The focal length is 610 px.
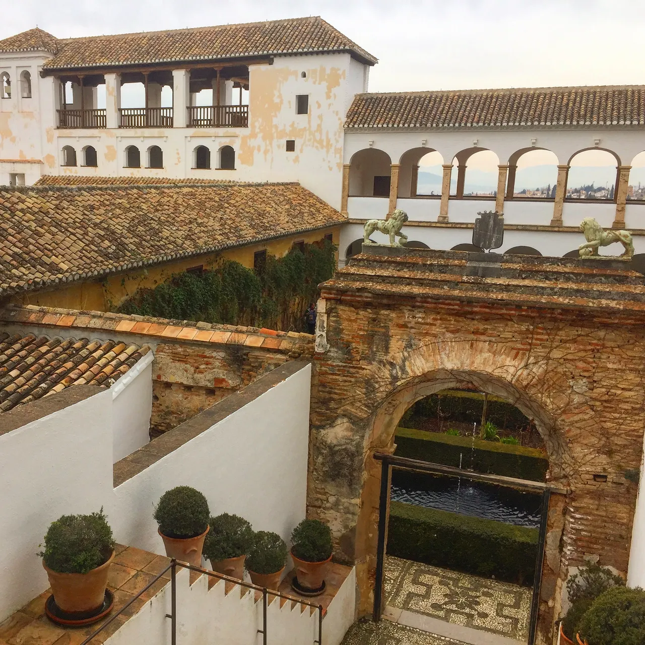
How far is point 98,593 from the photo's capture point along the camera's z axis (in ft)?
11.5

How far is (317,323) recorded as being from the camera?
7051 mm

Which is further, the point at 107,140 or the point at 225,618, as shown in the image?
the point at 107,140

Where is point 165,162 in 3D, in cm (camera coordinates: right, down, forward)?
(-663, -678, 2561)

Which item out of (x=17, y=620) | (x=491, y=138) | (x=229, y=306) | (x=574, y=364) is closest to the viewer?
(x=17, y=620)

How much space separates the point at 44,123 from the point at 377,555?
26.3 m

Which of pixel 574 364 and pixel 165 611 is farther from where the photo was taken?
pixel 574 364

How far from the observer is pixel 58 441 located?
3729 mm

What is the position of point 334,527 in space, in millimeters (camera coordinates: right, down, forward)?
(149, 2575, 7617)

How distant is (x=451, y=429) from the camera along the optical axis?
15156mm

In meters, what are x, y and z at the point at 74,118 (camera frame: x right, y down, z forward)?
(-11.10, -9.13, 27.16)

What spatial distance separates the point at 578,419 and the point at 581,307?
4.08 ft

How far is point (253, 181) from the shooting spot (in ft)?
81.3

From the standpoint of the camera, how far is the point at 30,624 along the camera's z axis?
11.4ft

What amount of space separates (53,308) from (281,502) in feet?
12.9

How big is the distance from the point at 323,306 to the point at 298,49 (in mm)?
18593

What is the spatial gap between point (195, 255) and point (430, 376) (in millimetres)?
6292

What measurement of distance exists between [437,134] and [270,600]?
19.2 m

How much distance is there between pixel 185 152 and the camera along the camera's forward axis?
2519 centimetres

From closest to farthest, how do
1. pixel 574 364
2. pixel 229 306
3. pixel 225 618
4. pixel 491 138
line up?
pixel 225 618 < pixel 574 364 < pixel 229 306 < pixel 491 138

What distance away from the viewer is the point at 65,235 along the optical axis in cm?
973

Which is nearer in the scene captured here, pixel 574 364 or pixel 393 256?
pixel 574 364

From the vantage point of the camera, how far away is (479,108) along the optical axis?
21.1 m
